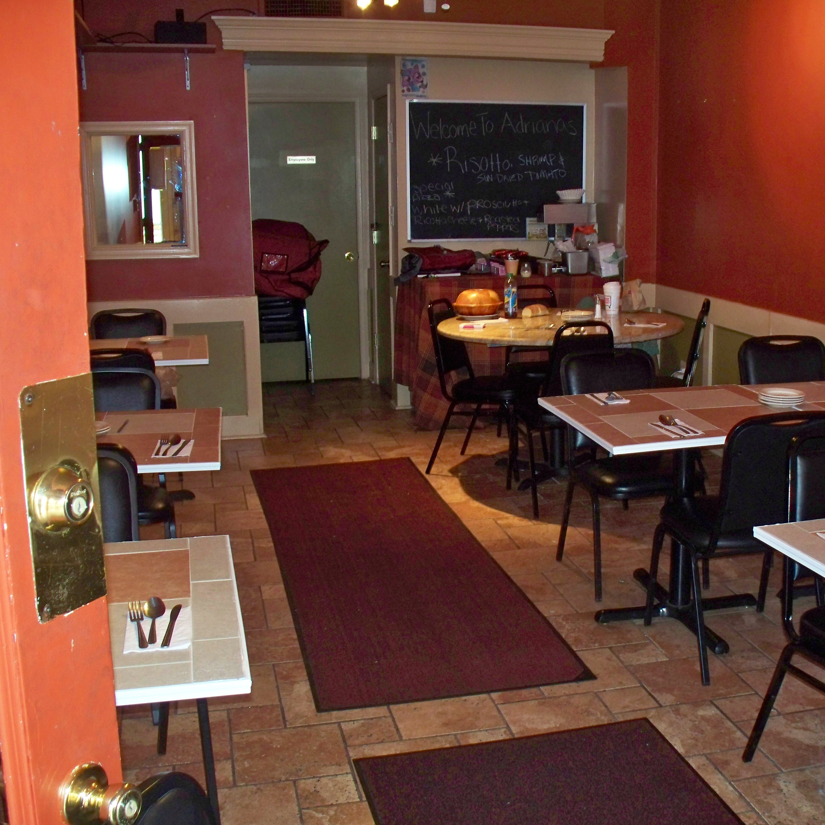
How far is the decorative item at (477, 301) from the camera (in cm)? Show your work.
Edges: (452, 304), (502, 303)
Physical span ≈ 29.0 cm
Span in the image = √((502 - 452)² + (304 - 303)²) = 50 px
Focal length ≈ 1110 px
Distance = focal length · physical span / span in the image = 1110 · 29.0 / 50 = 643.8 cm
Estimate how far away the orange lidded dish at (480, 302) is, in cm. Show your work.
Edges: (453, 304), (502, 304)
Physical span ≈ 29.1 cm
Span in the image = 502 - 453 = 49 px
Distance = focal length · physical span / span in the image = 1110 · 29.1 / 49 = 659.2 cm
